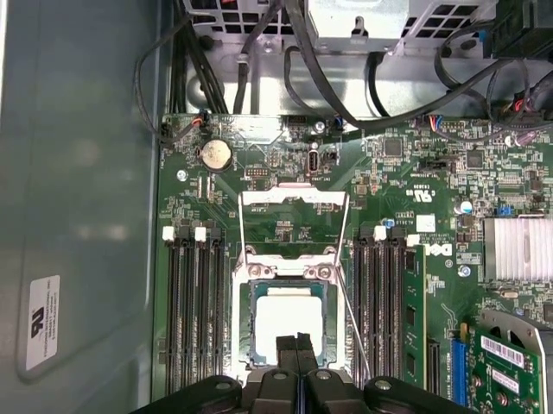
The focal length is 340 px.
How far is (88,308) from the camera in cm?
15.2

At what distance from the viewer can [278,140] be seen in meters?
0.240

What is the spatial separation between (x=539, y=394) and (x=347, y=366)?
10.3 centimetres

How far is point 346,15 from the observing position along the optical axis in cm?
16.1

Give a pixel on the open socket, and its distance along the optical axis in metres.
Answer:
(243, 284), 0.231 metres

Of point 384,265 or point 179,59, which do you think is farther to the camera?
point 179,59

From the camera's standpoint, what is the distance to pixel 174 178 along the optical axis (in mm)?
237

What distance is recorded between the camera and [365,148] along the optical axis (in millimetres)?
240

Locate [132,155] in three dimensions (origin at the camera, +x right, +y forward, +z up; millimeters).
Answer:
(-83, 200, 32)

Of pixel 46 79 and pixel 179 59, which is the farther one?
pixel 179 59

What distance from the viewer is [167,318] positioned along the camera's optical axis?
0.737 feet

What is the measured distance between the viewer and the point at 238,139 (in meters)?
0.239

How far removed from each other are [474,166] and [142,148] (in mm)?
225

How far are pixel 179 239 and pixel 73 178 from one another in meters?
0.091

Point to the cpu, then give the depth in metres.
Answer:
(290, 321), 0.222 metres

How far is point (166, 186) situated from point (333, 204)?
4.57 inches

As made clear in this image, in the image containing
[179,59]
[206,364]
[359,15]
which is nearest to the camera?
[359,15]

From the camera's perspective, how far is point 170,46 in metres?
0.256

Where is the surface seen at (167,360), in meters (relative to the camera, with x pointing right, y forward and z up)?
(-0.071, 0.224, -0.099)
